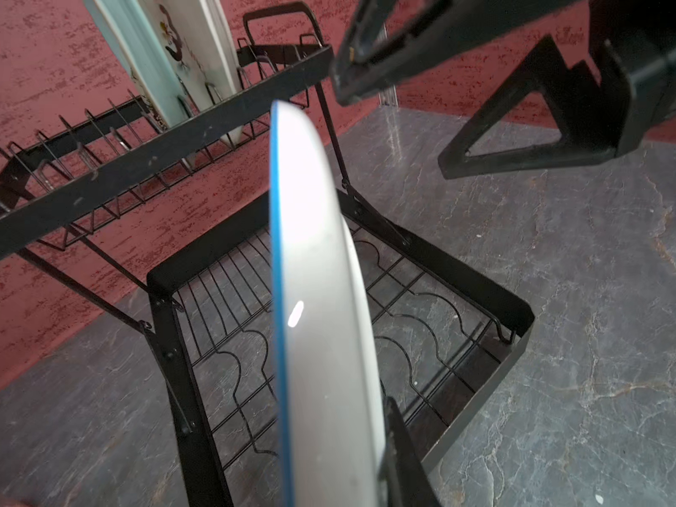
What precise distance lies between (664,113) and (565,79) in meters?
0.058

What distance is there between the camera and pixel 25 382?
473 mm

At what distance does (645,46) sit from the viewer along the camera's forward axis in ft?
0.260

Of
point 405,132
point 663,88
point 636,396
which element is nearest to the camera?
point 663,88

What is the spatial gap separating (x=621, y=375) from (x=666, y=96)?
0.814 ft

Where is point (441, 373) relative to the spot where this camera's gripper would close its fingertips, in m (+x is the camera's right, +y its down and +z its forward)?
(0.097, 0.062, 0.184)

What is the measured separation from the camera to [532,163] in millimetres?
138

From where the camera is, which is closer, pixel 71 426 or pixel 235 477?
pixel 235 477

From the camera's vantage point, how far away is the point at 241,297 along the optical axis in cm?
41.0

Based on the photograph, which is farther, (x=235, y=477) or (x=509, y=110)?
(x=235, y=477)

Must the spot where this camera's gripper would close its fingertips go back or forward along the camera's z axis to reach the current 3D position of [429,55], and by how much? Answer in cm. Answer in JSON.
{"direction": "back", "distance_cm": 2.5}

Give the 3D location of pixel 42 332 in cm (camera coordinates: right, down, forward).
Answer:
(-49.1, 12.3, 51.6)

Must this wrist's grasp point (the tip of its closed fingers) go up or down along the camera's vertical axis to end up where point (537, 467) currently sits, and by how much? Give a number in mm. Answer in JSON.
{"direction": "down", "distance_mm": 106}

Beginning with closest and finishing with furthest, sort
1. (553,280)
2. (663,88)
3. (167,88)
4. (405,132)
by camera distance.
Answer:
(663,88) → (167,88) → (553,280) → (405,132)

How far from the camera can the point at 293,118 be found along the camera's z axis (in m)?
0.092

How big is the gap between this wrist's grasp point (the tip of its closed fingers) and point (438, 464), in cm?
19.8

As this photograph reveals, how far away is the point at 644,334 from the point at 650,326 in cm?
1.1

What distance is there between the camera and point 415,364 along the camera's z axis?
0.957 feet

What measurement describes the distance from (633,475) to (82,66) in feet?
2.375

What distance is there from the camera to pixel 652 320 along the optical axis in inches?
9.61

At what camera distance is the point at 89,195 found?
0.184m

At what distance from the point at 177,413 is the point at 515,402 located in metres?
0.300

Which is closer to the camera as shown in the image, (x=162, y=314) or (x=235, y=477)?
(x=235, y=477)

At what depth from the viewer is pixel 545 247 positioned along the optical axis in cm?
32.7

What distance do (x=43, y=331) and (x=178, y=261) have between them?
0.936ft

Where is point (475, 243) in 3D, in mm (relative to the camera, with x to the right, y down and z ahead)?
(182, -12, 363)

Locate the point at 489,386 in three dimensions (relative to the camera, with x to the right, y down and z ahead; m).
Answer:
(0.117, 0.095, 0.210)
